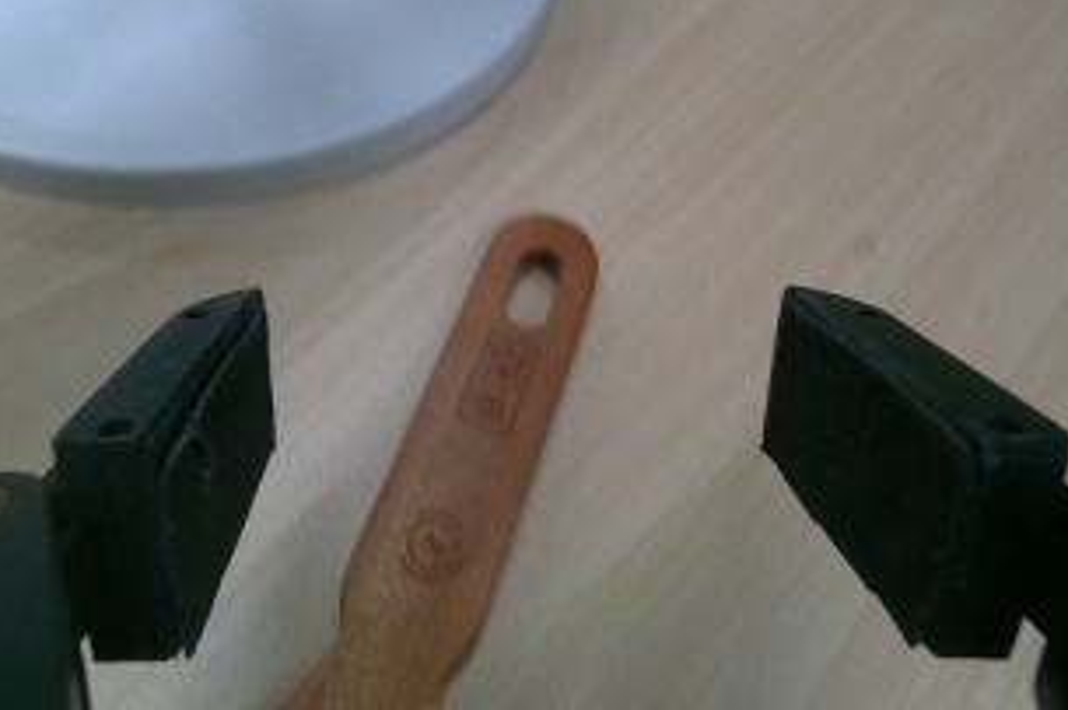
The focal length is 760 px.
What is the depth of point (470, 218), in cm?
17.3
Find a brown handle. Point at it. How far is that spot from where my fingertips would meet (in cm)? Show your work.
Where the fingertips would meet: pixel (518, 334), depth ≈ 11.2 cm
Brown handle: pixel (439, 526), depth ≈ 13.1 cm
Forward = object depth − fingertip depth = 13.1 − 11.2 = 1.9 cm
Right of the fingertips ≈ -1.2 cm
Down from the fingertips ≈ 3.4 cm
Distance = √(forward² + right² + down²) = √(1.9² + (-1.2)² + 3.4²) = 4.1 cm
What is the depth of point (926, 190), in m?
0.194
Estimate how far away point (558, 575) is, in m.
0.136
